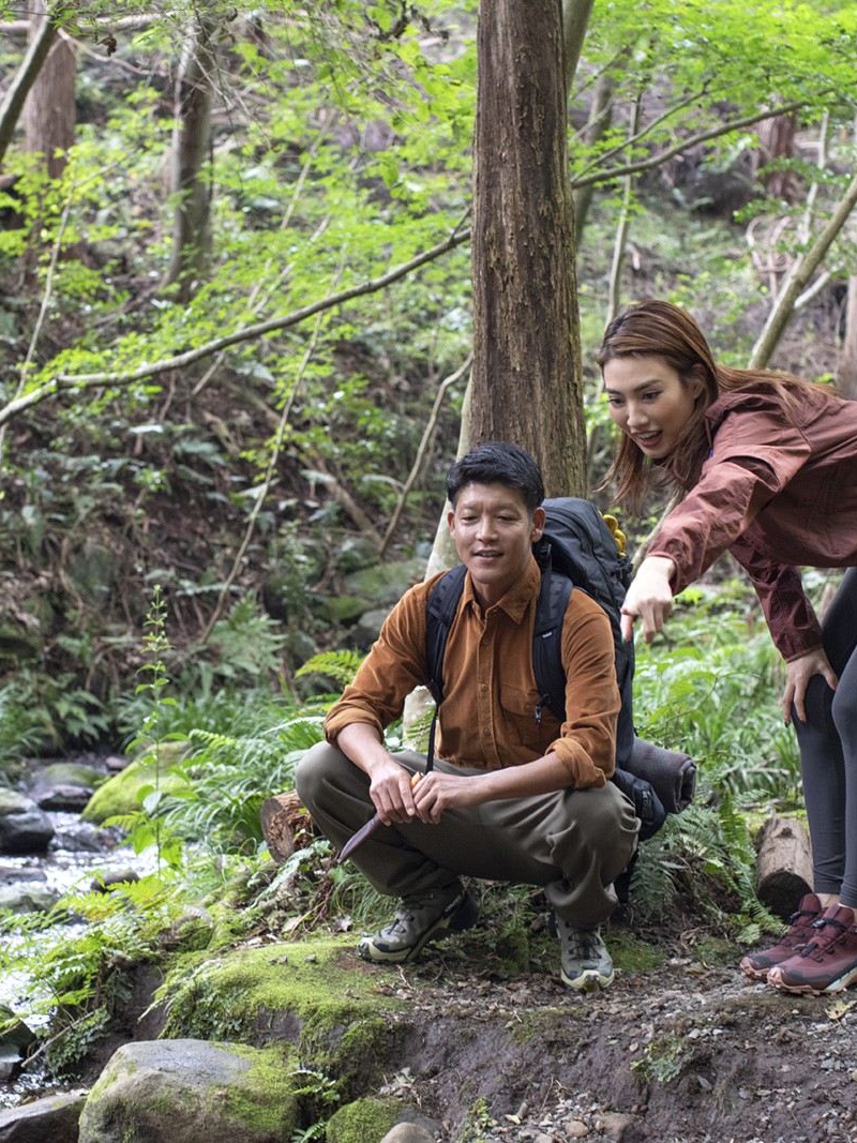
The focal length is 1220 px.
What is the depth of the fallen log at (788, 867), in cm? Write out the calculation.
Endpoints: (783, 816), (783, 920)
Actual size ≈ 33.7 cm
Size in the image = 920 - 816 = 104 px
Depth = focal length * actual size / size in the image = 1220 * 33.7 / 104 = 395.3 cm
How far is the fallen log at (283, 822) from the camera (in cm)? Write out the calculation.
Endpoints: (266, 799), (289, 858)
Actual size ≈ 23.3 cm
Size in the image = sqrt((289 - 266)^2 + (858 - 799)^2) = 63 px
Depth = focal length * actual size / size in the image = 1220 * 23.3 / 63 = 451.2 cm
